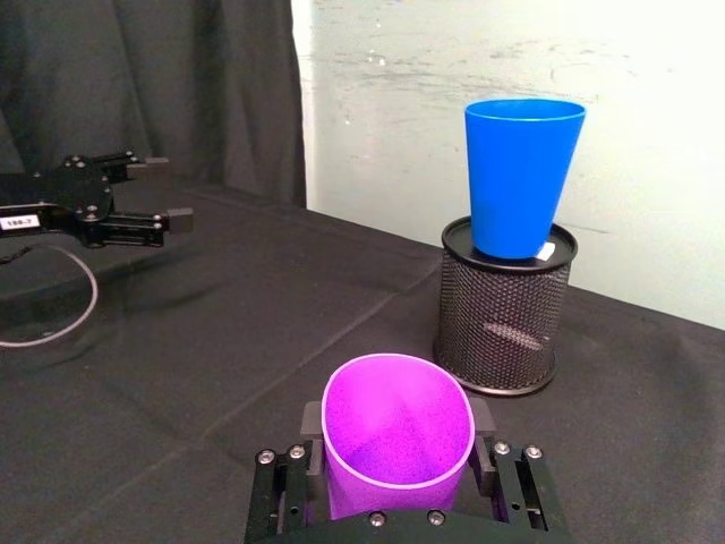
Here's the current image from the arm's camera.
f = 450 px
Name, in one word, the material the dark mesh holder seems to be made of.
Metal
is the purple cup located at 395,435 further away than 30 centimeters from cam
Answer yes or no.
no
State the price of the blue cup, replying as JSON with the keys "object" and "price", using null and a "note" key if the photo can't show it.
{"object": "blue cup", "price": null, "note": "The price can't be told from the photo."}
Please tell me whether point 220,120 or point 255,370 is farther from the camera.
point 220,120
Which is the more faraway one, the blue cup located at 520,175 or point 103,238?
point 103,238
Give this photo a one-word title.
Gripping
